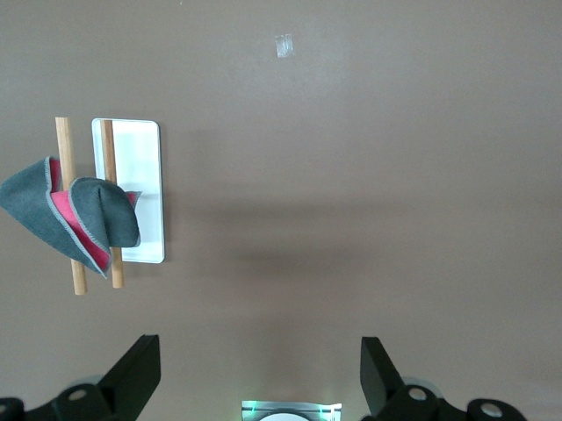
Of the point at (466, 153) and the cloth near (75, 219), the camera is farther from the point at (466, 153).
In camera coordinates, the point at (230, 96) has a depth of 51.9 centimeters.
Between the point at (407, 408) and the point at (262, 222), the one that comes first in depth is the point at (407, 408).
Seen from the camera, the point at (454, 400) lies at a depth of 63.3 centimeters.
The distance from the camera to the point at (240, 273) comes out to 59.3 centimeters.
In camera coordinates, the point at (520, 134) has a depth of 50.9 centimeters.
